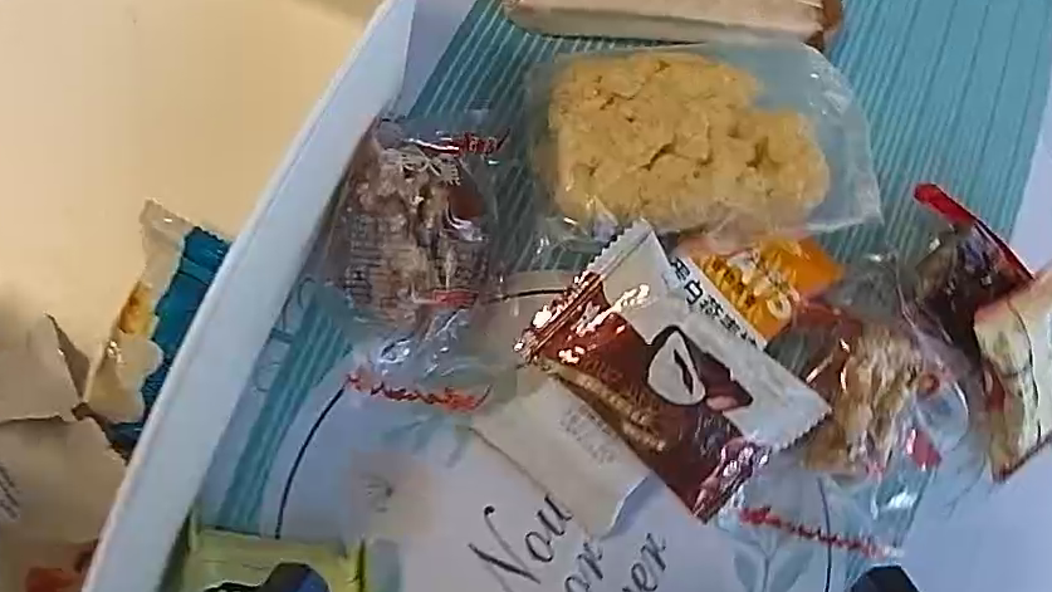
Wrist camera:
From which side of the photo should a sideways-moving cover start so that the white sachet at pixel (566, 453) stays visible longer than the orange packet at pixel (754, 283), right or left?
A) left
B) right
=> B
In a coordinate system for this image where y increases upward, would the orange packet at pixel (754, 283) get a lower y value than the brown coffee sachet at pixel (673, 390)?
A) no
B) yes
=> A
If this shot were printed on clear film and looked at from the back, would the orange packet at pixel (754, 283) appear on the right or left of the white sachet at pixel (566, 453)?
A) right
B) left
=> B
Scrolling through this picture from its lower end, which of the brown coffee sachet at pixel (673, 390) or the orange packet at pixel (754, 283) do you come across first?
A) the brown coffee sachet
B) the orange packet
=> A
